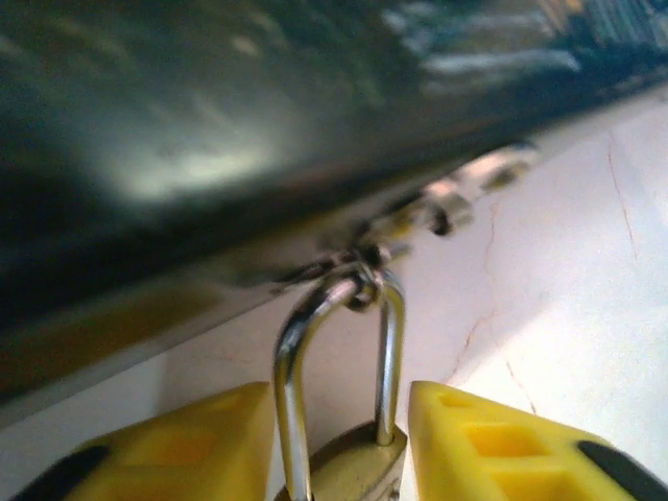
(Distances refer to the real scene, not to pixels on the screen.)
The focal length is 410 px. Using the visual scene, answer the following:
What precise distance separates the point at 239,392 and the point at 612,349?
0.548 feet

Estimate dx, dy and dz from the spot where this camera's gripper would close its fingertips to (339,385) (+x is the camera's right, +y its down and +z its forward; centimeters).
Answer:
(0.0, 0.3, 1.8)

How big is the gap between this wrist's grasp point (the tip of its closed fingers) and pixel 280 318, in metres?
0.028

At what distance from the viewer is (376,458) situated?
85 millimetres

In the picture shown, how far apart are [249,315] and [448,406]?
0.054m

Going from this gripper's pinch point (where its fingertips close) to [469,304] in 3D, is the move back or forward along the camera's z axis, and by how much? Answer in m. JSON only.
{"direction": "forward", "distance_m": 0.051}

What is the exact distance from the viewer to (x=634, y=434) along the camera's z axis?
163 mm

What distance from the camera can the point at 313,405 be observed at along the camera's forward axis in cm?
10.7

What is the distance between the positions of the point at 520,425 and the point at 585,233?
16.0 cm

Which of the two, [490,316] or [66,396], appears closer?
[66,396]

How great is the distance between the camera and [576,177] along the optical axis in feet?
0.690

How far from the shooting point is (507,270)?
0.527ft

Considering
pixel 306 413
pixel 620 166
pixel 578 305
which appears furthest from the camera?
pixel 620 166

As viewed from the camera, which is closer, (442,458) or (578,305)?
(442,458)

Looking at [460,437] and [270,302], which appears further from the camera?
[270,302]

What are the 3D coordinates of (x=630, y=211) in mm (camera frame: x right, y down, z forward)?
(165, -20, 226)

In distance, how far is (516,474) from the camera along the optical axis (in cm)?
5.7

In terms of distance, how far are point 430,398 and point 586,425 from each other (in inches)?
4.36

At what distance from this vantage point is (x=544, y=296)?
166mm

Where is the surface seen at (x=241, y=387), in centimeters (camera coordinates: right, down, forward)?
(-2.0, 2.9, 8.6)

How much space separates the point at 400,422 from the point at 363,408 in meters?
0.013

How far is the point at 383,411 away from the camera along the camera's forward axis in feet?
0.289

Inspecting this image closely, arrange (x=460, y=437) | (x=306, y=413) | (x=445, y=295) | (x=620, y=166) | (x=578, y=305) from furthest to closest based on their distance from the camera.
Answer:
(x=620, y=166) → (x=578, y=305) → (x=445, y=295) → (x=306, y=413) → (x=460, y=437)

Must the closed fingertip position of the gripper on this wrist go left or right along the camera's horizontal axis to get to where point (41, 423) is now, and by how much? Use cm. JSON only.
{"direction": "left", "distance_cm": 6.0}

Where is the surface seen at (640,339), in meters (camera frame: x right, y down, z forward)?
(0.141, 0.042, 0.188)

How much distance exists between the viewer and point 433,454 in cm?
7.2

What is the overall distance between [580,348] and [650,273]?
8.6 centimetres
